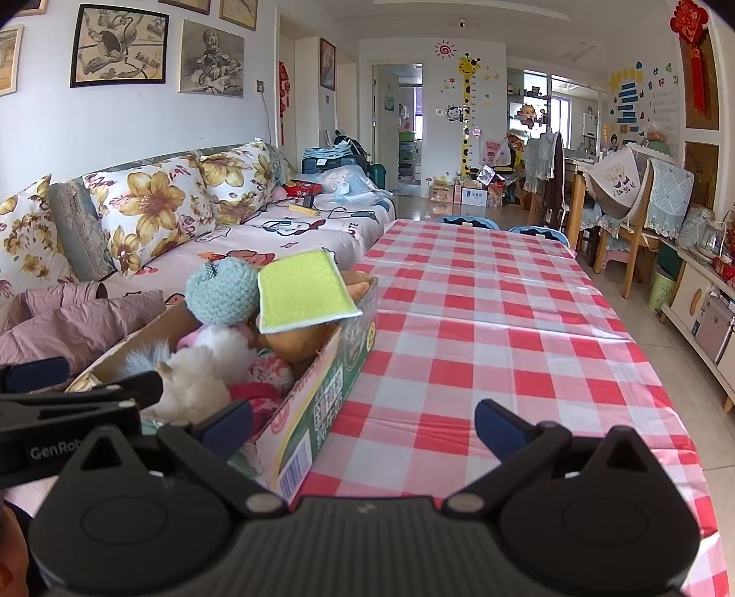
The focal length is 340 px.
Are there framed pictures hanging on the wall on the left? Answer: Yes, several framed pictures hang on the left wall.
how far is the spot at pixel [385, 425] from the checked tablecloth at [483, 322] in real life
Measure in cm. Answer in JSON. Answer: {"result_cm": 26.7}
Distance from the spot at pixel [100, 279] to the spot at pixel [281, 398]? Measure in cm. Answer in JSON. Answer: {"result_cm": 98.1}
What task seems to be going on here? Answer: Sorting or picking up soft items at a table
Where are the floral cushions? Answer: The floral cushions are on the sofa, leaning against its back.
